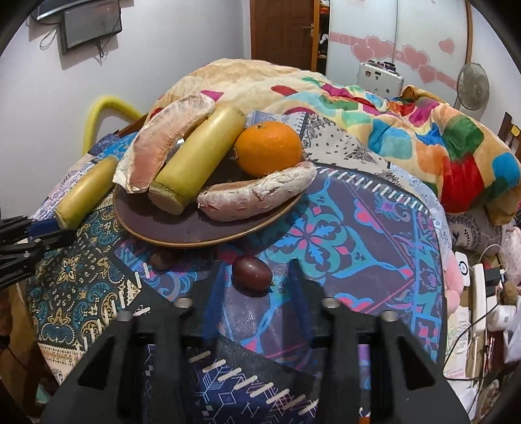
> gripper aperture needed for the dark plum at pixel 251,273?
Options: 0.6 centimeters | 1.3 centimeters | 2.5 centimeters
2.5 centimeters
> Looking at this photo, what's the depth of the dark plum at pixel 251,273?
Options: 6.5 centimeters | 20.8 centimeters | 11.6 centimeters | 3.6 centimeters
11.6 centimeters
